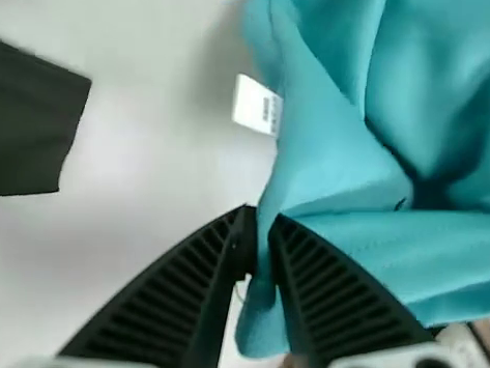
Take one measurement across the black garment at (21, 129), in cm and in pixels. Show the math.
Physical size ≈ 6.6 cm
Edge pixels: (21, 51), (21, 194)
Size in the image = 194 − 51 = 143 px
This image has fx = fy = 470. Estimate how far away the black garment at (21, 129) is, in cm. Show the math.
Depth = focal length × physical size / size in the image = 470 × 6.6 / 143 = 21.7 cm
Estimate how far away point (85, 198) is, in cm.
22.5
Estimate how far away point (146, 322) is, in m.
0.088
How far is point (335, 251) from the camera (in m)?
0.110
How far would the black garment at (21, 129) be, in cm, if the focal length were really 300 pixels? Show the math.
Depth = focal length × physical size / size in the image = 300 × 6.6 / 143 = 13.8 cm
